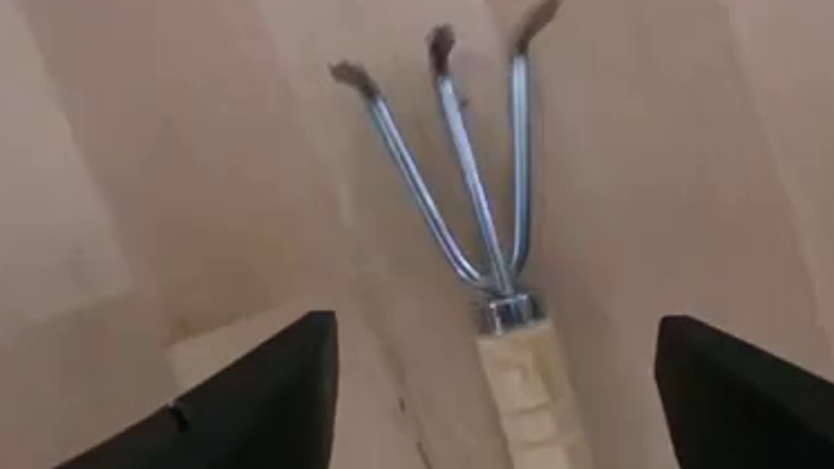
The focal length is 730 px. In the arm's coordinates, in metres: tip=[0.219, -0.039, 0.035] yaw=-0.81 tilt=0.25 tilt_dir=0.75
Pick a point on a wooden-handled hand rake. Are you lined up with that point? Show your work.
Wooden-handled hand rake: pixel (488, 275)
Going straight down, the gripper lands at: (489, 287)
Offset right in the picture: about 0.000 m
Offset up in the picture: about 0.003 m
Picture right, in the arm's axes = (cos(yaw), sin(yaw)) = (cos(-0.81), sin(-0.81)) = (0.689, -0.724)
Picture up, in the arm's axes = (-sin(yaw), cos(yaw)) = (0.724, 0.689)
Move = offset right * picture right + offset up * picture up = 0.000 * (0.689, -0.724) + 0.003 * (0.724, 0.689) = (0.002, 0.002) m
New position = tip + move = (0.219, -0.039) + (0.002, 0.002) = (0.221, -0.037) m
Distance to move = sqrt(0.002^2 + 0.002^2) = 0.003 m
Lined up (within 0.02 m)? 0.003 < 0.02, so yes
